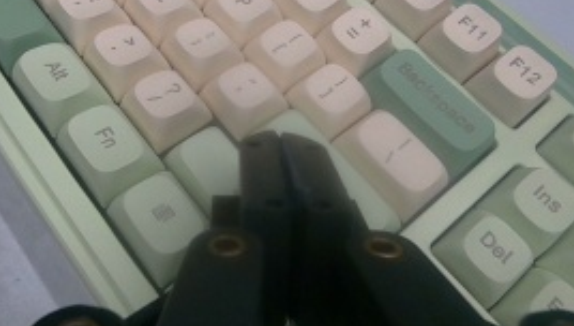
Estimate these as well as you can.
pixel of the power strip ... Not found
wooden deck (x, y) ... Can't see any wooden deck
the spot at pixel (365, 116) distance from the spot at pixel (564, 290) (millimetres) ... 61
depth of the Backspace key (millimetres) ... 128
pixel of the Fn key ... (106, 136)
